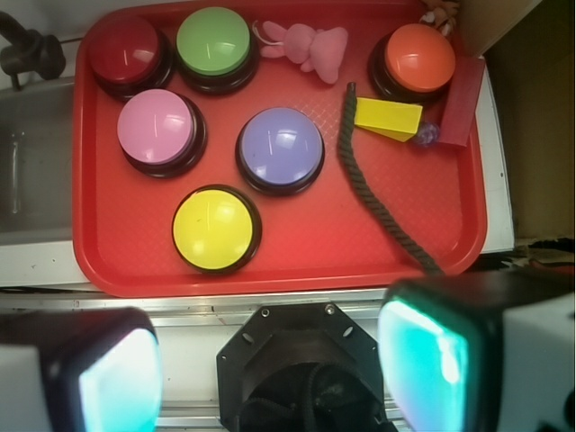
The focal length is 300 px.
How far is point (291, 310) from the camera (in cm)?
28.2
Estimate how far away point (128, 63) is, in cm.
27.7
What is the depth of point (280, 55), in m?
0.302
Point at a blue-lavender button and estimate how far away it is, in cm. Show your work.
Pixel: (281, 148)
Opposite edges: (280, 107), (280, 194)
Apparent size = 194 - 107 = 87 px
Real size ~ 8.1 cm
Depth = focal length * real size / apparent size = 300 * 8.1 / 87 = 27.9 cm
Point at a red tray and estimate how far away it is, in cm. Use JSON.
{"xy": [98, 261], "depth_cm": 29.9}
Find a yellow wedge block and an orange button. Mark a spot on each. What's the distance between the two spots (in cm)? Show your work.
Yellow wedge block: at (389, 118), depth ~ 29.2 cm
Orange button: at (414, 57), depth ~ 27.5 cm
Offset in the image plane ~ 5.9 cm
Depth offset = 29.2 - 27.5 = 1.7 cm
Total distance = sqrt(offset in the image plane**2 + depth offset**2) = sqrt(5.9**2 + 1.7**2) = 6.1 cm
